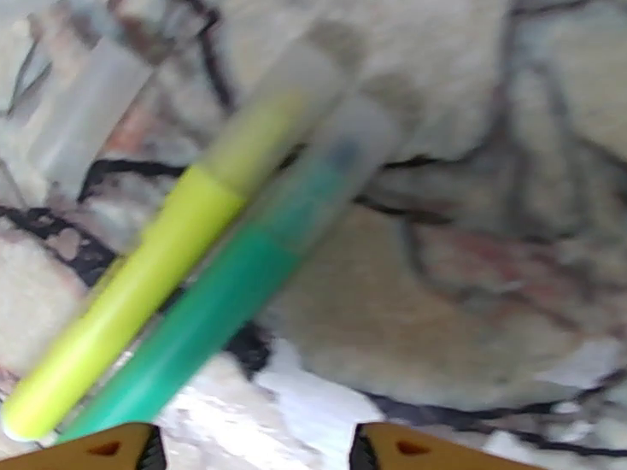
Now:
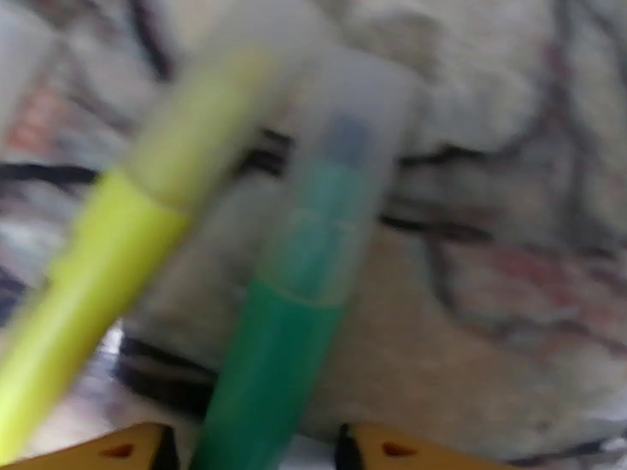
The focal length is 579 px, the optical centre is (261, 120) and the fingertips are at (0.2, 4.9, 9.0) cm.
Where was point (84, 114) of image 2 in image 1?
[167, 126]
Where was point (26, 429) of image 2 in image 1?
[95, 374]
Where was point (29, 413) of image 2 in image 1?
[98, 360]
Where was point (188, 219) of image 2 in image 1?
[243, 202]
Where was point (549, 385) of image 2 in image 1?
[503, 346]
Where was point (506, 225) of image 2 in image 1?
[463, 214]
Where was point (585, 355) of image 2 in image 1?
[532, 323]
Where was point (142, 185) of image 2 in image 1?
[213, 177]
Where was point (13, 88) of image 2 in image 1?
[118, 105]
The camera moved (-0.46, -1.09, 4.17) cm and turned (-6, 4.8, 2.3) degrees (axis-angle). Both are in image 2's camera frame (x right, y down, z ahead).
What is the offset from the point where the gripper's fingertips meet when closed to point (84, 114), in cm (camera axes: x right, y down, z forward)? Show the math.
Same point in image 1: (167, 126)
Lens distortion: small
Corrected for the turn = (167, 126) rotated by (6, -4.8, -2.3) degrees = (115, 70)
Shift in y = 70 - 114 = -44 px
Pixels from centre = 70 - 120 = -50 px
Depth = (focal length * move down - pixels from centre * move ahead) / shift = (579 * (-1.09) - (-50) * 4.17) / (-44) = (-631.11 - (-208.5)) / (-44) = -422.61 / (-44) = 9.6 cm
Right of the camera = (x - centre x) * depth / focal length = (84 - 261) * 9.6 / 579 = -2.9 cm
Down from the camera = (y - centre y) * depth / focal length = (114 - 120) * 9.6 / 579 = -0.1 cm
Offset = (right, down, depth) - fingertips = (-2.9, -0.1, 9.6) - (0.2, 4.9, 9.0) = (-3.1, -5.0, 0.6) cm
Would closing now pinch that exact spot? no
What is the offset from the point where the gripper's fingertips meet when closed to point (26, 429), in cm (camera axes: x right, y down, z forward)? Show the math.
Same point in image 1: (95, 374)
Lens distortion: too large to triangulate
Depth ≈ 8.7 cm
Right of the camera ≈ -4.3 cm
Down from the camera ≈ 5.7 cm
Offset = (right, down, depth) - fingertips = (-4.3, 5.7, 8.7) - (0.2, 4.9, 9.0) = (-4.5, 0.8, -0.3) cm
Would closing now pinch that exact spot? maybe
